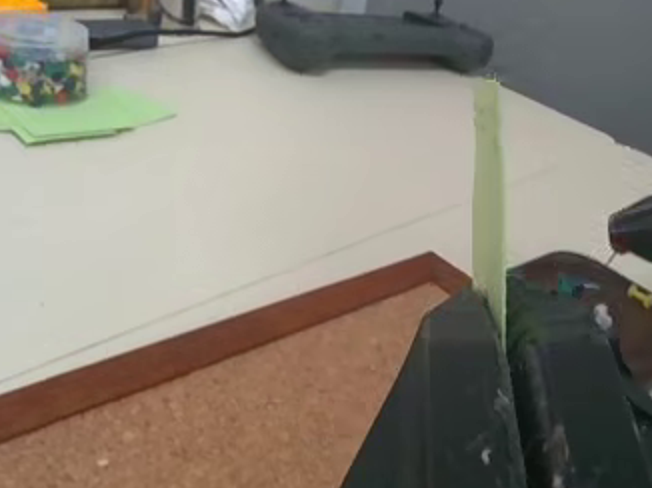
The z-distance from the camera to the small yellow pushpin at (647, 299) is 0.371 m.
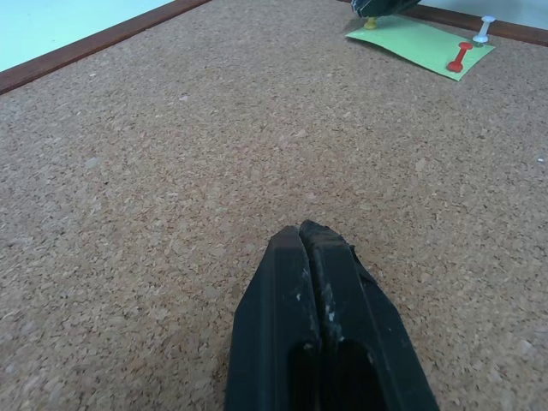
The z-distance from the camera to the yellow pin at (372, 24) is 0.205 m.
